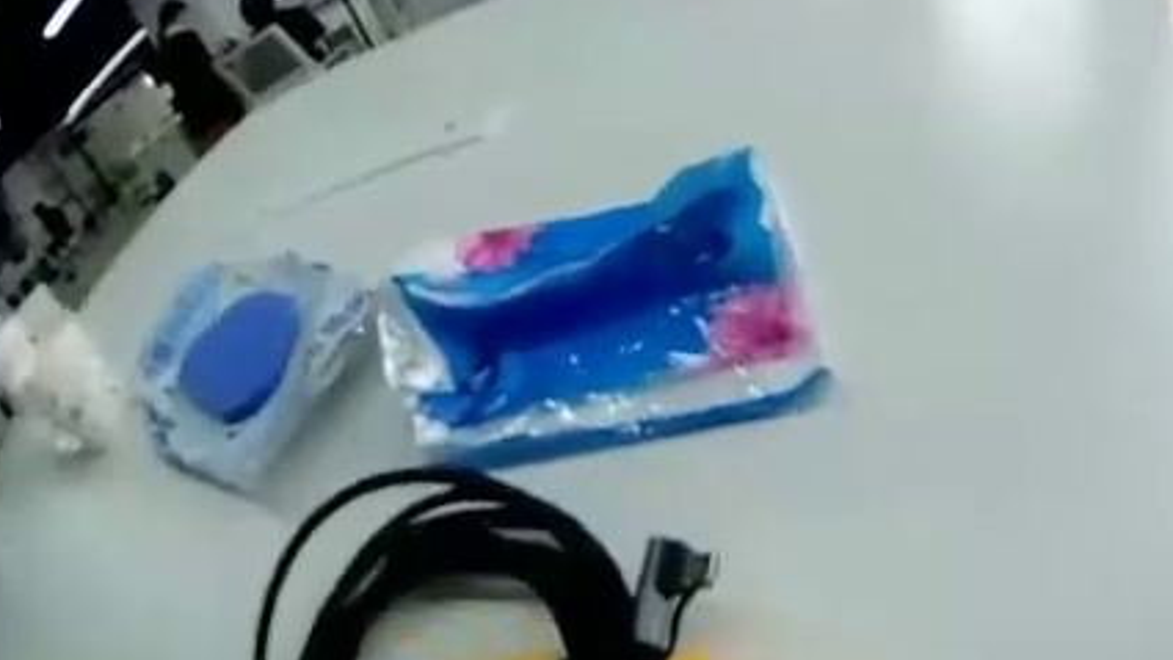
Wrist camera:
- How far off is the blue packets at (605, 310) from whoever took this picture in inches?
= 7.2
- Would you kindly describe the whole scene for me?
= A light-coloured table fills most of the tilted, slightly blurry view, with a shiny blue and pink packet near the middle and a smaller pale blue packet to its left. A coiled black cable with a connector lies at the bottom, and something whitish and crumpled sits at the left edge. Behind the table, the upper left shows a room with ceiling lights and dark, blurry shapes.
- Looking at the blue packets at (605, 310), how wide is it in inches?
= 5.3
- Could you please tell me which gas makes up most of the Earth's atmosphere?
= Nitrogen makes up most of the Earth's atmosphere.
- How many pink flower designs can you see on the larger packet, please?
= There are two pink flower designs on it.
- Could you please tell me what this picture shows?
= It shows a pale tabletop with two blue packets, a coiled black cable and a crumpled whitish item at the left edge, with a blurry room in the background.
